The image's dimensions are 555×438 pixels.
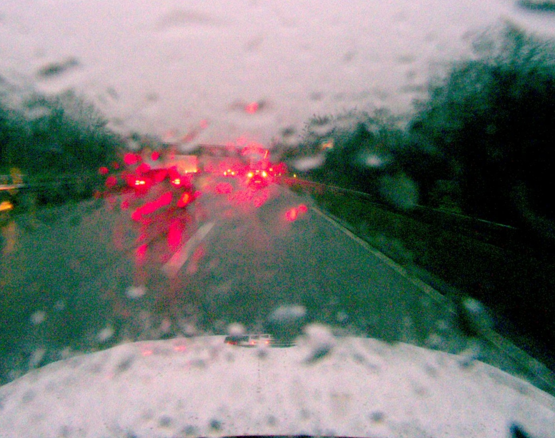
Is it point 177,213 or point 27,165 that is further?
point 27,165

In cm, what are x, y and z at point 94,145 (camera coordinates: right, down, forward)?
(-952, -376, 2229)

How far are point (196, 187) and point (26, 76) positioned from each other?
12090mm

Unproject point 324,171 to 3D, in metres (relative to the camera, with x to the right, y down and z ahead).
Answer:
(2.29, -2.36, 21.98)

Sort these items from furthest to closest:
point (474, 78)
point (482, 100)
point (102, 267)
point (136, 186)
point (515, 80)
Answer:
point (474, 78)
point (482, 100)
point (515, 80)
point (136, 186)
point (102, 267)

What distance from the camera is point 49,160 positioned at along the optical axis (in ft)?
70.8

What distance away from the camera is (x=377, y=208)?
15.5m

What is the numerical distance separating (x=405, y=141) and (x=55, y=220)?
18.7 meters

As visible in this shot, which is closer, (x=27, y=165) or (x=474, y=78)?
(x=27, y=165)

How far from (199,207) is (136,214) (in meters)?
2.14

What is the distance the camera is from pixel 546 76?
1982cm

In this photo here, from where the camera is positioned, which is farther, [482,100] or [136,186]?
[482,100]

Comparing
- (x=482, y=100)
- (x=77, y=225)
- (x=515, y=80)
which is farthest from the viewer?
(x=77, y=225)

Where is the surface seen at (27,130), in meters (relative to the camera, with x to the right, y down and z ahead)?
(-12.31, -4.27, 20.87)

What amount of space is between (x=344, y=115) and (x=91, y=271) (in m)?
16.9

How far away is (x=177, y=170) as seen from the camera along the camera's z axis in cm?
1493

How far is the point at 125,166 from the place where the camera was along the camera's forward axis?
572 inches

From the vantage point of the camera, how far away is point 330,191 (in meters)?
22.0

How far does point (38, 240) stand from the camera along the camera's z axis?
21548 millimetres

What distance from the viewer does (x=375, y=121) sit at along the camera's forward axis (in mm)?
21256

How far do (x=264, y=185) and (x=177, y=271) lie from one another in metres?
28.5

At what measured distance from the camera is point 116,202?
14.8 meters

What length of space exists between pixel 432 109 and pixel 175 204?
572 inches
